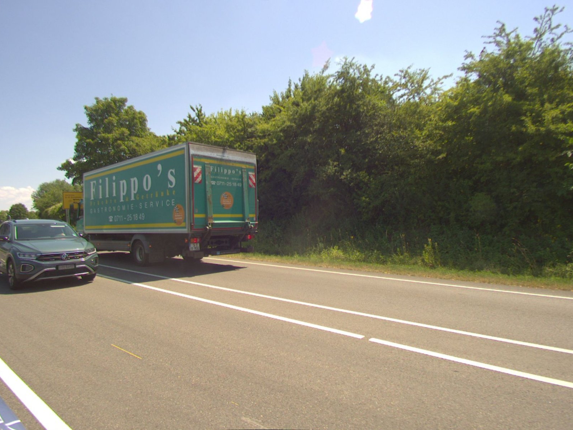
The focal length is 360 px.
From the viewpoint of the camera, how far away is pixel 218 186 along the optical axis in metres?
8.54

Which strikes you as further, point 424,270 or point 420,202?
point 420,202

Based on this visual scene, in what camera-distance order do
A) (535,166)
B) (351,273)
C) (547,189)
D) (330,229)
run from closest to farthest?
(351,273), (547,189), (535,166), (330,229)

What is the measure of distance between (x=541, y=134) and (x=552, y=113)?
1309mm

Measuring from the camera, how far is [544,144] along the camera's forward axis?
12045 millimetres

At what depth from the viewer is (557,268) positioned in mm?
9689

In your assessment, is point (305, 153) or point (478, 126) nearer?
point (478, 126)

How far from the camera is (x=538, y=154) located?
37.8 ft

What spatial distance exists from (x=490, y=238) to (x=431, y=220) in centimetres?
219

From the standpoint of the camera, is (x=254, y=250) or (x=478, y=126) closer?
(x=254, y=250)

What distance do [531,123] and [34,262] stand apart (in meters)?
14.1

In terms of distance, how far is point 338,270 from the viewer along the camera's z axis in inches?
425

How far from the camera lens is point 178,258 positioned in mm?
10483

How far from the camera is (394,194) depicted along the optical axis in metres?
14.3

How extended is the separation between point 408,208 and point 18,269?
1257 cm

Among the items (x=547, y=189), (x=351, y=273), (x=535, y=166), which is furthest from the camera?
(x=535, y=166)

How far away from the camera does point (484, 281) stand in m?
8.44

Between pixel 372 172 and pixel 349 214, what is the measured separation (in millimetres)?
2298

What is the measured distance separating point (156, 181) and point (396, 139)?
396 inches

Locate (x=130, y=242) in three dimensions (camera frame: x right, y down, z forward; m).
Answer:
(-5.87, 0.99, 13.16)

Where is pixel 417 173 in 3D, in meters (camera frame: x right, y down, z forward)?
(5.18, -1.60, 14.47)

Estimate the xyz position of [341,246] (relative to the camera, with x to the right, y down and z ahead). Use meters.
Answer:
(2.13, 1.21, 14.26)

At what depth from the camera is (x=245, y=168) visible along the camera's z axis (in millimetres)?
9460
